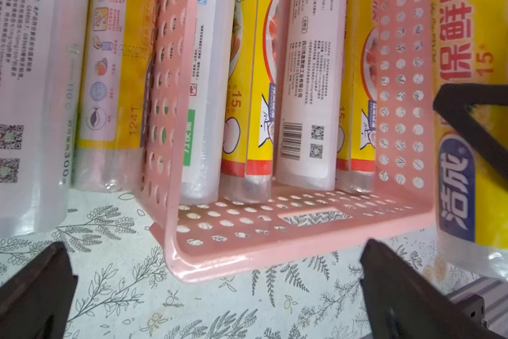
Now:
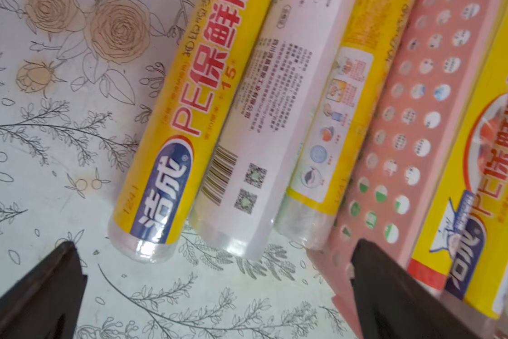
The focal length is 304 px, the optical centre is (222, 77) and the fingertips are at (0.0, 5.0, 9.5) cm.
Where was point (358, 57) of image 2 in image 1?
out of view
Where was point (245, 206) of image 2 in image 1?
[6, 175]
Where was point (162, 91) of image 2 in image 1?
out of view
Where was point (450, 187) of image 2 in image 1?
[260, 85]
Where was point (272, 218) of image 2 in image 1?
[61, 177]
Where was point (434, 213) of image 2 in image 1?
[254, 113]
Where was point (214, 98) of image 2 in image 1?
out of view
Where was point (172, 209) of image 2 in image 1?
out of view
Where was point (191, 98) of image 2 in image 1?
out of view
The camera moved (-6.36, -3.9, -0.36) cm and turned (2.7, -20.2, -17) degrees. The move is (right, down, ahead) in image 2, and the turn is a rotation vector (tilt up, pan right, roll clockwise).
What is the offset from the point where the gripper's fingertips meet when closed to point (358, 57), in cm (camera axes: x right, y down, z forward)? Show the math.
In image 1: out of view, so can't triangulate
Depth ~ 18.3 cm
Right of the camera = (x - centre x) * depth / focal length = (358 - 222) * 18.3 / 304 = 8.2 cm
Down from the camera = (y - centre y) * depth / focal length = (57 - 77) * 18.3 / 304 = -1.2 cm
Offset = (right, down, depth) - fingertips = (8.2, -1.2, 18.3) - (0.0, 5.0, 9.5) = (8.2, -6.2, 8.8) cm
If I closed now, would that point be between the fingertips? no
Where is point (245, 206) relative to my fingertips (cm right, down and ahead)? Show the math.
In image 1: (6, 175)
Lens distortion: small
Corrected for the turn = (6, 175) rotated by (-2.7, 20.2, 17) degrees = (120, 130)
Disparity in x = 120 - 245 = -125 px
Pixels from centre = 120 - 222 = -102 px
Depth = (focal length * move right - pixels from centre * move ahead) / disparity = (304 * (-6.36) - (-102) * (-0.36)) / (-125) = (-1933.44 - 36.72) / (-125) = -1970.16 / (-125) = 15.8 cm
Right of the camera ~ 1.2 cm
Down from the camera ~ 6.3 cm
Offset = (right, down, depth) - fingertips = (1.2, 6.3, 15.8) - (0.0, 5.0, 9.5) = (1.2, 1.3, 6.3) cm
If I closed now, would that point be between the fingertips? no
